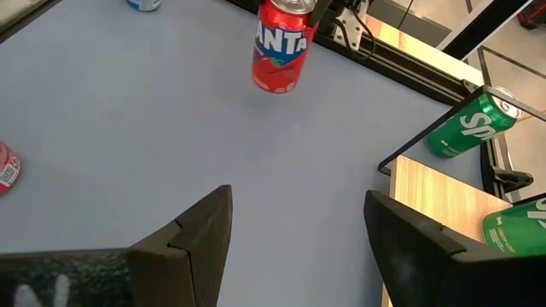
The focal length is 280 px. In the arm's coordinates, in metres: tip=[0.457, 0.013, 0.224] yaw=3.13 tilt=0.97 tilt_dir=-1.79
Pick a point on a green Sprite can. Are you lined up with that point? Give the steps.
Green Sprite can: pixel (488, 116)
Where the gripper would land if lowered vertically: (223, 285)
Error right in the picture: about 0.322 m
Error up in the picture: about 0.212 m
Picture right, in the arm's axes = (cos(yaw), sin(yaw)) = (cos(3.13), sin(3.13)) = (-1.000, 0.012)
Picture up, in the arm's axes = (-sin(yaw), cos(yaw)) = (-0.012, -1.000)
Move = error right * picture right + error up * picture up = 0.322 * (-1.000, 0.012) + 0.212 * (-0.012, -1.000) = (-0.325, -0.208) m
Goal = tip + move = (0.457, 0.013) + (-0.325, -0.208) = (0.132, -0.195) m
Distance to move = sqrt((-0.325)^2 + (-0.208)^2) = 0.386 m
Lined up (within 0.02 m)? 0.386 >= 0.02, so no
